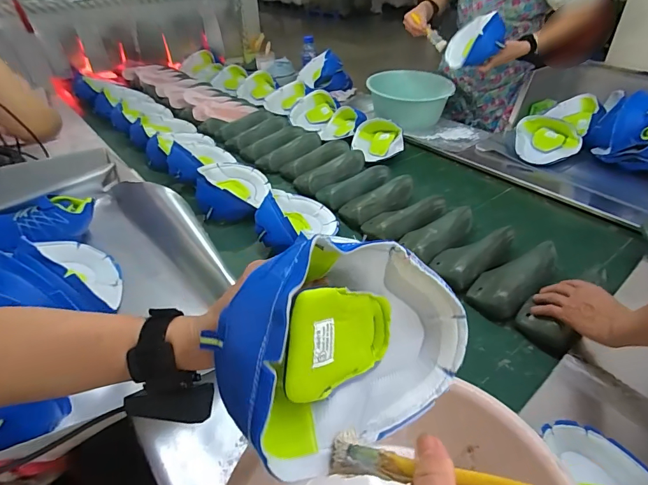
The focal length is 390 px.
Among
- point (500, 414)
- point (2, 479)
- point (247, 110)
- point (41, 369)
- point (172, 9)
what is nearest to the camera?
point (41, 369)

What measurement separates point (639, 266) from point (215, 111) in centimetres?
134.0

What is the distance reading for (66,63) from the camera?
1.807 meters

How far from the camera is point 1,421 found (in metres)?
0.414

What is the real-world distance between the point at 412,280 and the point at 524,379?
1.305ft

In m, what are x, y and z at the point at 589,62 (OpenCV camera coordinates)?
(0.968, -0.656, 1.348)

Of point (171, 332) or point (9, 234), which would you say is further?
point (9, 234)

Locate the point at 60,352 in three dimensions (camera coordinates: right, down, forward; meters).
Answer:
(-0.205, 0.086, 0.324)

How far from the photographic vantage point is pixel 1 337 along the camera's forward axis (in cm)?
32.1

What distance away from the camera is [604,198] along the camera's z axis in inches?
41.63

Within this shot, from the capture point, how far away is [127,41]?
1.909 meters

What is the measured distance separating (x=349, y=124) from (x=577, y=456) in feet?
3.775

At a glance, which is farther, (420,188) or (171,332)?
(420,188)

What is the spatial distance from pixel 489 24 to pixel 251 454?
1264 millimetres

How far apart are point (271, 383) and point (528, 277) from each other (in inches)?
24.23

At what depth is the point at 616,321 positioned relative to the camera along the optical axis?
1.720 feet

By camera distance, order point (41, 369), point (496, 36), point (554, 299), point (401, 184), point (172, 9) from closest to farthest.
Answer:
point (41, 369) → point (554, 299) → point (401, 184) → point (496, 36) → point (172, 9)

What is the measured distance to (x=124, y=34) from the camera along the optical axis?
6.146 ft

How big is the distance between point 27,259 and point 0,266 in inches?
1.26

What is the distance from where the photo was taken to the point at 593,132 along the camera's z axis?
1.124 metres

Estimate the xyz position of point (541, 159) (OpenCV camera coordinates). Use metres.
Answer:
(0.669, -0.255, 1.154)

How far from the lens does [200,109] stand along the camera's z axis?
4.776 ft

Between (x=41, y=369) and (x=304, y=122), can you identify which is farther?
(x=304, y=122)
